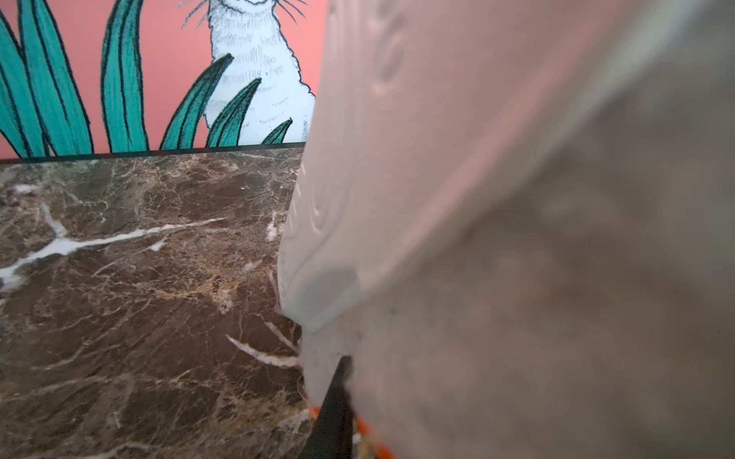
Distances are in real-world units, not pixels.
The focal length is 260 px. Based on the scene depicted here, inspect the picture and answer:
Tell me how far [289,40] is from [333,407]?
0.266 m

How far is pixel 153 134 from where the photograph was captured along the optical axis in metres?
0.254

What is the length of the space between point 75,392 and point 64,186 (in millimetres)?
155

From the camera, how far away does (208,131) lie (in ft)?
0.877

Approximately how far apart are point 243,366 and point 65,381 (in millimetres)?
87

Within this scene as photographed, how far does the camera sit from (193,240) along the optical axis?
192 mm

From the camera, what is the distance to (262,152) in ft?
0.847

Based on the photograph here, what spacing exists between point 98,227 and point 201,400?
144 millimetres

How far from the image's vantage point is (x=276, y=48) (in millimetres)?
235

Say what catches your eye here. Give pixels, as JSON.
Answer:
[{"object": "white dimpled insole", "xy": [397, 159]}]

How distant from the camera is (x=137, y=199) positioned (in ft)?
0.672

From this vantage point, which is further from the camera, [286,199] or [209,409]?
[286,199]

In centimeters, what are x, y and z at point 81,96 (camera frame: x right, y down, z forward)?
(-23.4, -9.9, 21.5)

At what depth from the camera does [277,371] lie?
151mm

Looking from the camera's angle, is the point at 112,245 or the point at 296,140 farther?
the point at 296,140

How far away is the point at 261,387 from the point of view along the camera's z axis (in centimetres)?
14.5

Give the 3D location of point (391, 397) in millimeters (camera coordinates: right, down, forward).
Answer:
(8, 45, 71)
